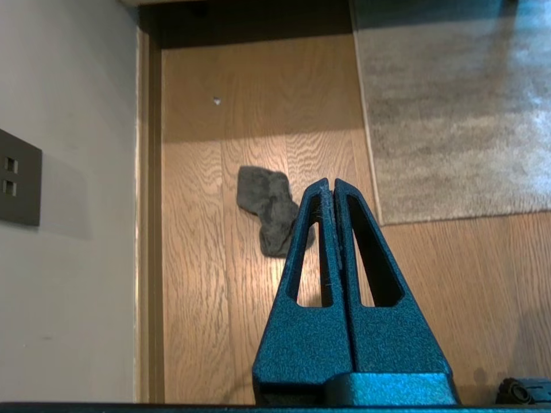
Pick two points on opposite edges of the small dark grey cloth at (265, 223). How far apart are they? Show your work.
Actual size ~ 15.2 cm
Edges: (264, 255), (269, 170)
Size in the image = sqrt((269 - 264)**2 + (255 - 170)**2) = 85 px
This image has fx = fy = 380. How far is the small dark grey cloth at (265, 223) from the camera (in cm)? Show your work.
Distance = focal length * actual size / size in the image = 380 * 15.2 / 85 = 68.0 cm
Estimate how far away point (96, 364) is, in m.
0.485
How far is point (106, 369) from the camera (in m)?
0.508
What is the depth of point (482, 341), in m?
0.650
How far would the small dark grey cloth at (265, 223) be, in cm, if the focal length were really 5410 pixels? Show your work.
Distance = focal length * actual size / size in the image = 5410 * 15.2 / 85 = 967.4 cm
